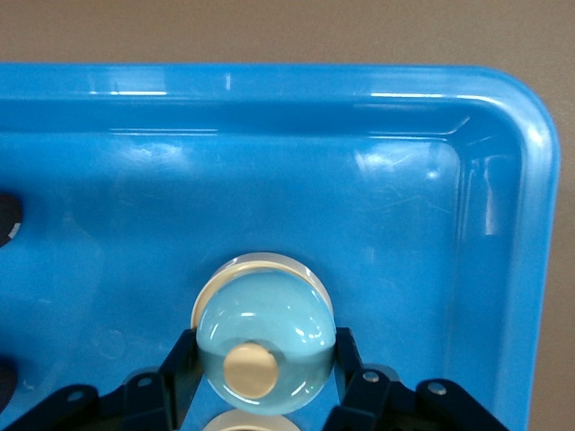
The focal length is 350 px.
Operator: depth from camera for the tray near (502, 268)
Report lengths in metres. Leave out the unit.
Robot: 0.140
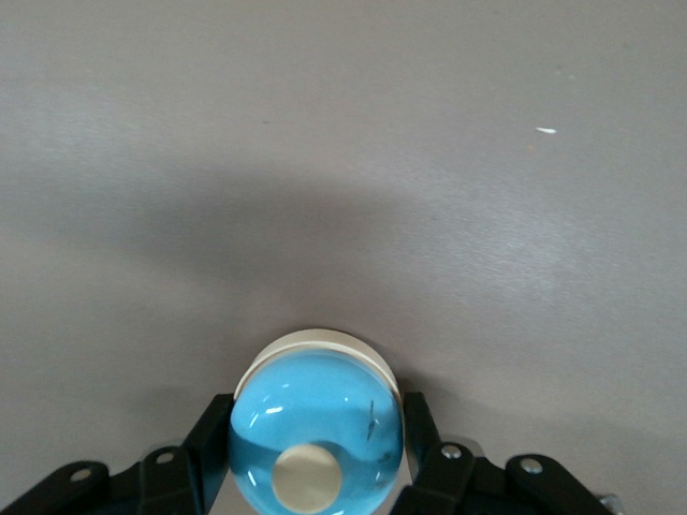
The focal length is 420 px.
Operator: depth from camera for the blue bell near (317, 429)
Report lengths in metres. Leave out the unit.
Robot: 0.124
